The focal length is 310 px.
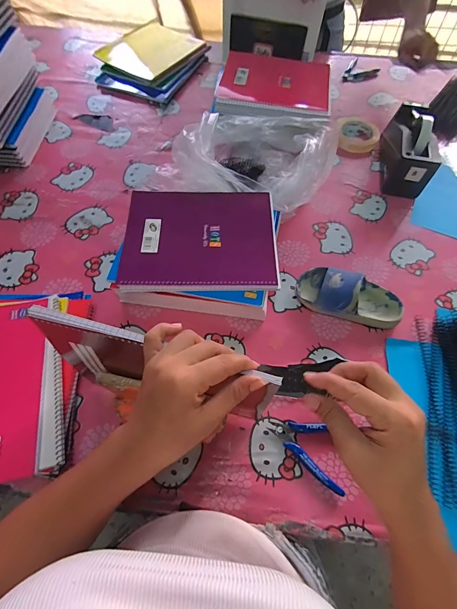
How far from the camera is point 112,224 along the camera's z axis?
625 mm

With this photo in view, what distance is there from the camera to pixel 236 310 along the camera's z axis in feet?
1.74

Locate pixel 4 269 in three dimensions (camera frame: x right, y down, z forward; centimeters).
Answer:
(-40.1, -6.3, 55.9)

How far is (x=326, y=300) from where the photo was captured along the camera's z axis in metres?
0.52

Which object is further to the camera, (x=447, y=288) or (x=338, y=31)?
(x=338, y=31)

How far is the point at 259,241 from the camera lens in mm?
523

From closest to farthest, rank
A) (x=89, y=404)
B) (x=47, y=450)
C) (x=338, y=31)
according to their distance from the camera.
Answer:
(x=47, y=450) < (x=89, y=404) < (x=338, y=31)

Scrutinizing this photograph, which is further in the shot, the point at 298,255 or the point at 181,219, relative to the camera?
the point at 298,255

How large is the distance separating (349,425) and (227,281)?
285 mm

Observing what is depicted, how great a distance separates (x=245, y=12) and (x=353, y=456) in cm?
102.9

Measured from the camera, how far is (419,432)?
22.3 centimetres

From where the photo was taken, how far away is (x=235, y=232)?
534mm

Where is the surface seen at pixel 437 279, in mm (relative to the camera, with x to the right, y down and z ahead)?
(386, -46, 578)

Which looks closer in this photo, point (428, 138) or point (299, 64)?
point (428, 138)

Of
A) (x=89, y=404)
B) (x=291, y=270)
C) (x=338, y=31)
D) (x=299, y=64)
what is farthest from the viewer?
(x=338, y=31)

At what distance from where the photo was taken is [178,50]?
0.96 m

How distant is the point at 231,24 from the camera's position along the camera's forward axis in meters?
0.82

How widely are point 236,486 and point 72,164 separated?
71.4 centimetres

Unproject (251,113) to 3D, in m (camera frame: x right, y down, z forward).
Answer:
(0.049, -0.413, 0.674)

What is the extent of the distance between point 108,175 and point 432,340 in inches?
27.95

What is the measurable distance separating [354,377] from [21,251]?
1.986ft

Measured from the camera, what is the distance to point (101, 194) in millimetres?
656

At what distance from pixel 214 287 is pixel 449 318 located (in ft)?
1.31
